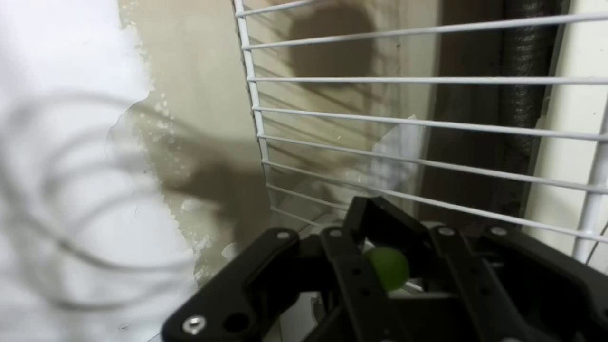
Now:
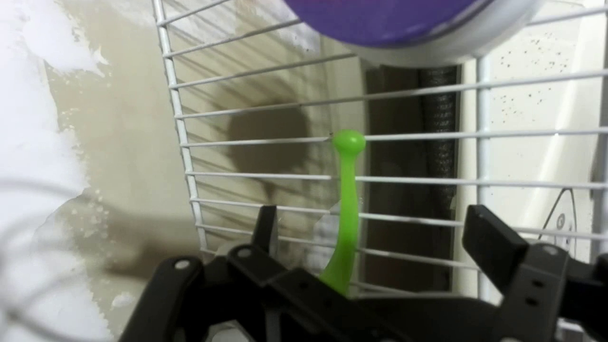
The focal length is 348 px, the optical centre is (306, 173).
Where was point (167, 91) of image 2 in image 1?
out of view
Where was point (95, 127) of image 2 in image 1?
[156, 25]
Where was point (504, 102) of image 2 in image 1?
out of view
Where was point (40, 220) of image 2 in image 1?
[112, 120]
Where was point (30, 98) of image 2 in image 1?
out of view
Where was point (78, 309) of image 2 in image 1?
[152, 209]
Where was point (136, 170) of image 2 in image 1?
[198, 76]
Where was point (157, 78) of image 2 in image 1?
out of view
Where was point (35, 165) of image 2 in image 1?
[102, 64]
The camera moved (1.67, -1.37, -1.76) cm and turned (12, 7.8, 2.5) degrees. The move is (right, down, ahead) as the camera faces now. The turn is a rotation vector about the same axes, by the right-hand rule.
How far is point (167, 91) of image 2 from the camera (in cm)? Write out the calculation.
In image 1: out of view, so can't triangulate
Depth by eye ≈ 32.5 cm
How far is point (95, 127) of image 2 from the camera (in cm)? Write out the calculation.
In image 1: (156, 25)
Lens distortion: small
Without the rotation = (156, 25) rotated by (-12, -7.8, -2.5) degrees = (103, 106)
Shift in y = 106 - 127 = -21 px
Pixels from centre = 106 - 173 = -67 px
Depth = (focal length · move down - pixels from centre · move ahead) / shift = (348 · (-1.37) - (-67) · (-1.76)) / (-21) = (-476.76 - 117.92) / (-21) = -594.68 / (-21) = 28.3 cm
